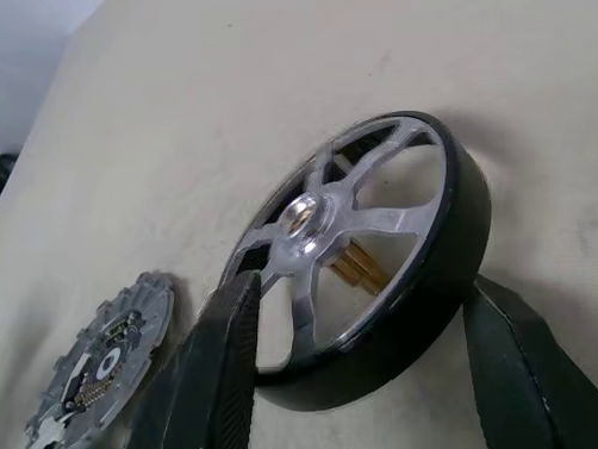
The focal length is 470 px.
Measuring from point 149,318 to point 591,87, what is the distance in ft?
0.581

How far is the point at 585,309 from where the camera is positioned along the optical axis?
9.1 centimetres

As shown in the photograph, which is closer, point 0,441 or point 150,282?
point 150,282

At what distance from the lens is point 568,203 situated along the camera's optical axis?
101mm

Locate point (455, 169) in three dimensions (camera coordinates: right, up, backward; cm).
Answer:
(2.9, 1.0, -8.7)

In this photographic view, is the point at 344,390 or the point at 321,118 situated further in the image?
the point at 321,118

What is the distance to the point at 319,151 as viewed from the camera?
131 mm

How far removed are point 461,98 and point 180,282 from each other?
0.144 meters

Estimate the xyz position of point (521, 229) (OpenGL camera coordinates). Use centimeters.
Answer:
(5.2, -0.1, -10.8)

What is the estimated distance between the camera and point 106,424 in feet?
0.602

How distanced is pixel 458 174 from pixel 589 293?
0.122ft

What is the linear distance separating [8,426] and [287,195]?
0.274 metres

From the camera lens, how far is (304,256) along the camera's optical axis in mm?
110

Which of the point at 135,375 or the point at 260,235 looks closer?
the point at 260,235

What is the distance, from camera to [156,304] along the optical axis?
0.201 m

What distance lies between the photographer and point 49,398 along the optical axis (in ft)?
0.751

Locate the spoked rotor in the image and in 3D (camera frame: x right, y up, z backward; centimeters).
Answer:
(365, 255), at (1.5, -0.7, -10.8)

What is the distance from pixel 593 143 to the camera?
103 millimetres
